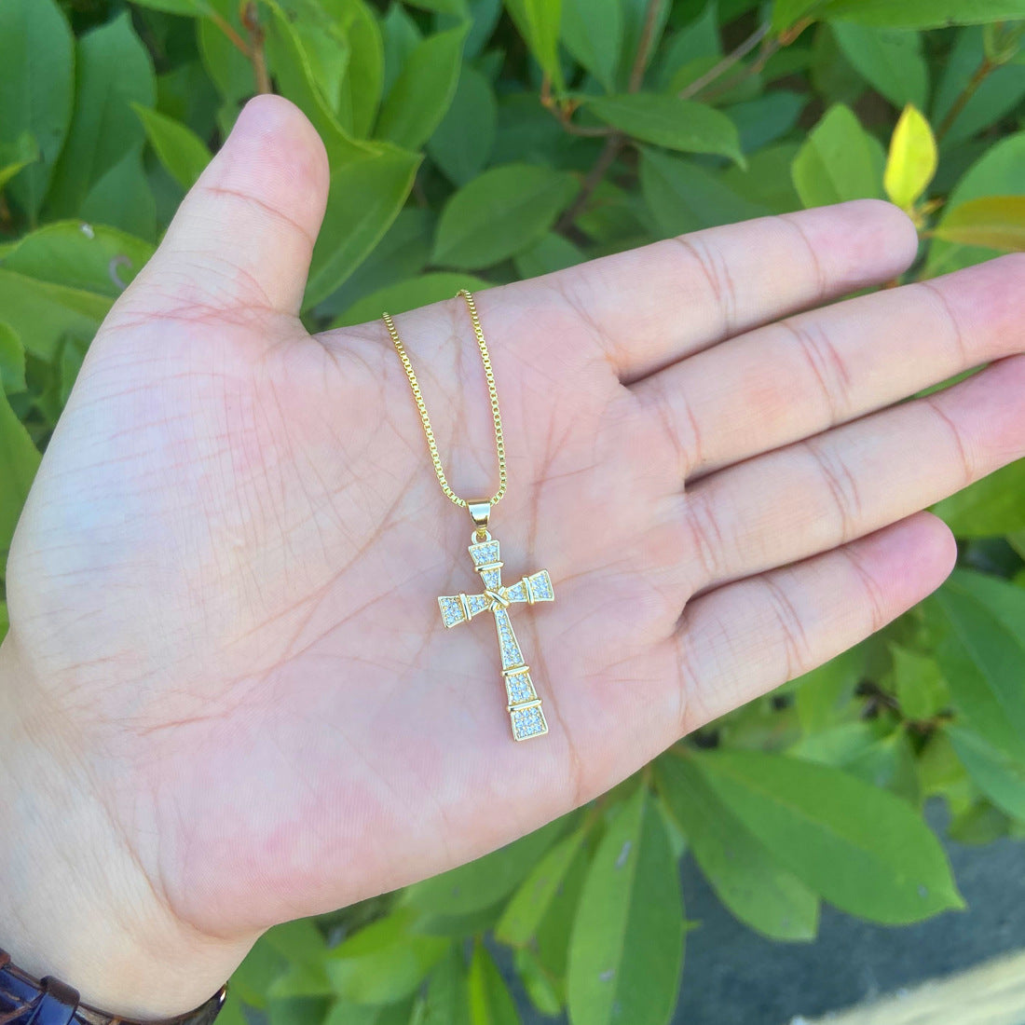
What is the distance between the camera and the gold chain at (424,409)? roughly 275 mm
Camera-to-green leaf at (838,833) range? roughly 287 mm
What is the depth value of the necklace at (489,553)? roughly 270 mm
